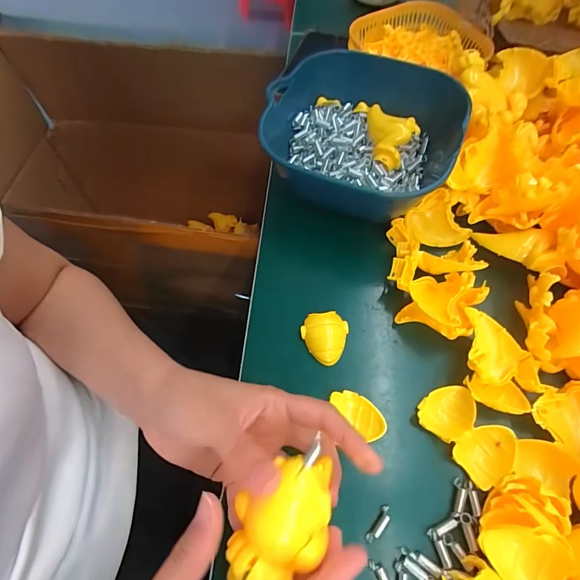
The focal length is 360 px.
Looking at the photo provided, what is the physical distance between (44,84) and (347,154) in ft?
2.091

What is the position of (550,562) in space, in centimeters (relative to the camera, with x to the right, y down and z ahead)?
(15.0, 15.7, 20.1)

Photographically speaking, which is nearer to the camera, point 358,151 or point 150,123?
point 358,151

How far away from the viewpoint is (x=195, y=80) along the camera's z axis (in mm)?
636

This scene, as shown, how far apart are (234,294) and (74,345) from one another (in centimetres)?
22.6

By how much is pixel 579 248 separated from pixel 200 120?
0.684 meters

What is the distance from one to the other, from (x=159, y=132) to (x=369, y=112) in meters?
0.544

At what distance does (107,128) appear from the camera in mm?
764

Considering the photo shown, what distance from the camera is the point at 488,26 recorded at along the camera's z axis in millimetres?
399

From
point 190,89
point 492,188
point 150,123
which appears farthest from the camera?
point 150,123

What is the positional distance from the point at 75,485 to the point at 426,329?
0.316 m

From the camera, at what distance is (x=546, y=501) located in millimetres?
215

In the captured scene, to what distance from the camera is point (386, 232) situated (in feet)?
1.135

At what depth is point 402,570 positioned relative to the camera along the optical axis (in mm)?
228

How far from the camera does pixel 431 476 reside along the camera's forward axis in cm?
26.0

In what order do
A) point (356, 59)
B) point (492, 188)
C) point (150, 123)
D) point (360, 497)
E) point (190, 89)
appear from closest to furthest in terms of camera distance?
point (360, 497) < point (492, 188) < point (356, 59) < point (190, 89) < point (150, 123)

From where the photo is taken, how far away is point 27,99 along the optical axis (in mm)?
682

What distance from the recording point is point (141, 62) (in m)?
0.611

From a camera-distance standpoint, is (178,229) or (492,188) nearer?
(492,188)

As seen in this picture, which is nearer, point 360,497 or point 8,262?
point 360,497

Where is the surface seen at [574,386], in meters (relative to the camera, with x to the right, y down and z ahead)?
(0.213, 0.072, 0.263)

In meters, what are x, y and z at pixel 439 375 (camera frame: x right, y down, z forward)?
(0.134, 0.076, 0.317)

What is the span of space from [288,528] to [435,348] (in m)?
0.209
